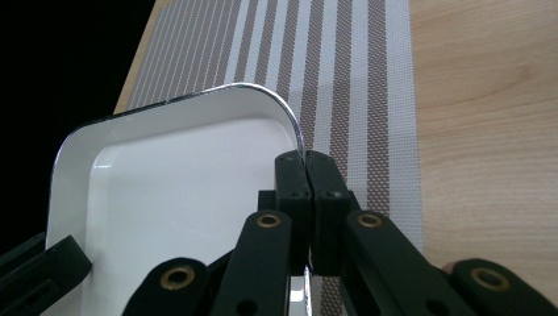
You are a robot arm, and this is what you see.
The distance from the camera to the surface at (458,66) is 0.152 m.
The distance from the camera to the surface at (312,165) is 0.093 m.
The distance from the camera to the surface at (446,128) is 0.144 m.
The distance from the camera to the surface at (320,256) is 0.077 m.
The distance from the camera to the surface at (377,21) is 0.190 m.
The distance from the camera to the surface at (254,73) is 0.233 m.
